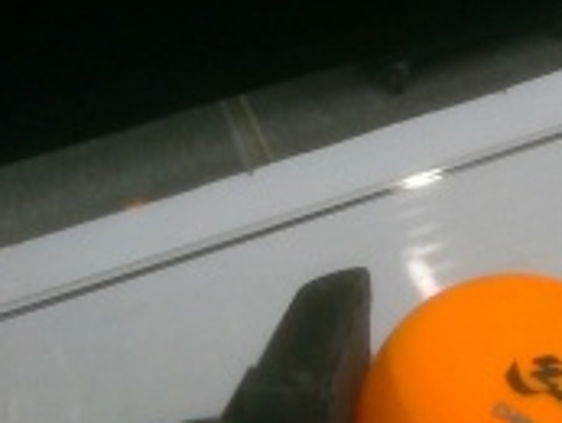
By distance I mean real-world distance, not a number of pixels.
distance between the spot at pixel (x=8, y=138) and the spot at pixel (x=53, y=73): 14.3 centimetres
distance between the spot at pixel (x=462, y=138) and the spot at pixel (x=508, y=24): 113.9 centimetres
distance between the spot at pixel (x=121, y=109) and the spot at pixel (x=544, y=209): 107.8 centimetres
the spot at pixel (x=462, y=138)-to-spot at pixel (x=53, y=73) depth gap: 83.2 centimetres
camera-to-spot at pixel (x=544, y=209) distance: 21.6 centimetres
